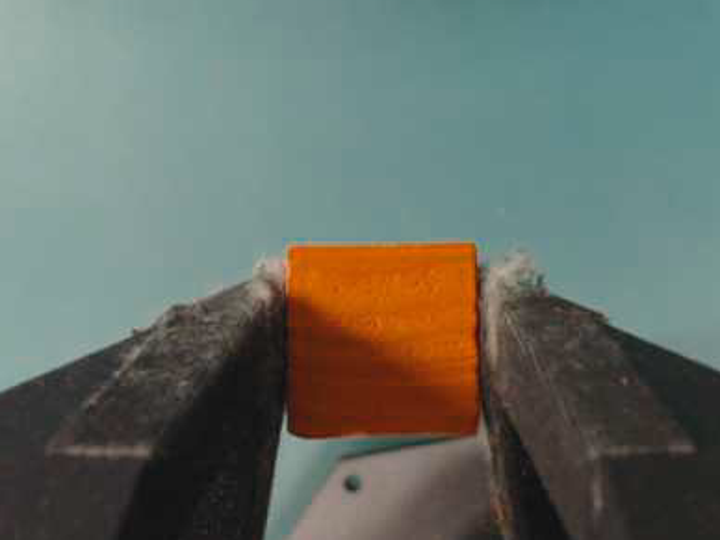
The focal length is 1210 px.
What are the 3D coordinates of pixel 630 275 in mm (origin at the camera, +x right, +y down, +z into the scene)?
(77, 2, 341)

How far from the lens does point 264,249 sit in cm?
35.4

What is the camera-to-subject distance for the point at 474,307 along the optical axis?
0.152 meters

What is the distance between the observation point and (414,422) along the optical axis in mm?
153

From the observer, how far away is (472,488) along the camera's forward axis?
0.311 metres

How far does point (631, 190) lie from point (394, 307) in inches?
8.08

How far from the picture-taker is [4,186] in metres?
0.366

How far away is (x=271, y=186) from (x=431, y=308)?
0.208 meters

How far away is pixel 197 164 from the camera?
358 mm

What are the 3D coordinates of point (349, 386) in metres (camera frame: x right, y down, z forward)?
(-0.001, 0.015, 0.153)

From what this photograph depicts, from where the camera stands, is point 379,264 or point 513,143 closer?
point 379,264

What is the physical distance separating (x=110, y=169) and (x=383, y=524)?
134mm

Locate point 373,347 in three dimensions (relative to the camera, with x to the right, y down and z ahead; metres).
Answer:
(0.002, 0.010, 0.153)

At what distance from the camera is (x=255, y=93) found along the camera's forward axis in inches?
14.06

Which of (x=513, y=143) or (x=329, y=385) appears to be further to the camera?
(x=513, y=143)

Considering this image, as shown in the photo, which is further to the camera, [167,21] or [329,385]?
[167,21]

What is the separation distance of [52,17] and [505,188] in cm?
14.6

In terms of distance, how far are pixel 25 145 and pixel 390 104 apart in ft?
0.364

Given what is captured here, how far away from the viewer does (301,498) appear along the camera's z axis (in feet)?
1.096

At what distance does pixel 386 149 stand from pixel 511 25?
0.167ft

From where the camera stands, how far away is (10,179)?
365mm
